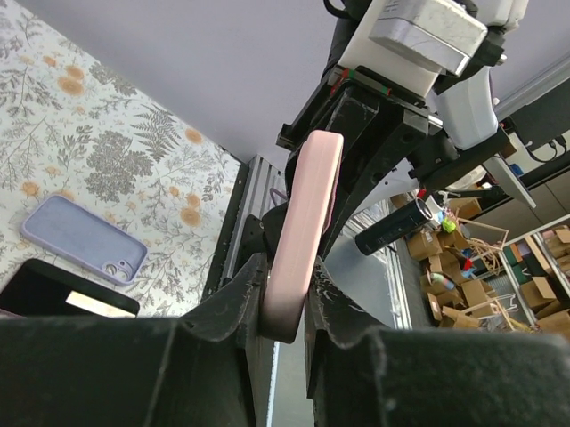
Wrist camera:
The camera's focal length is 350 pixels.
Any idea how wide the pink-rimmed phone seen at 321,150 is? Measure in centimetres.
1.2 cm
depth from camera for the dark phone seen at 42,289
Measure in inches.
15.8 in
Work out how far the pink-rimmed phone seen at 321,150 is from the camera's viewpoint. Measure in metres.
0.115 m
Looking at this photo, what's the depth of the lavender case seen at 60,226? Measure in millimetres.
457 mm
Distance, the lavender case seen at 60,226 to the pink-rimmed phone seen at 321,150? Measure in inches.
18.3 in
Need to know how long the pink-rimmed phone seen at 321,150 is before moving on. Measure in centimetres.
6.9 cm
